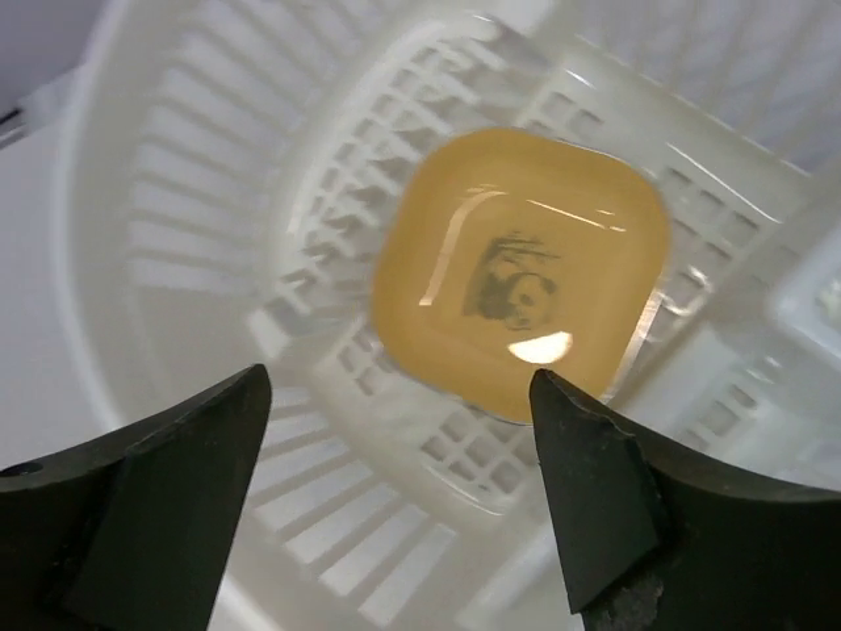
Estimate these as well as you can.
Teleop here — fingers closer to the white plastic bin at column 246, row 137 or the tan plate at column 523, row 255? -> tan plate
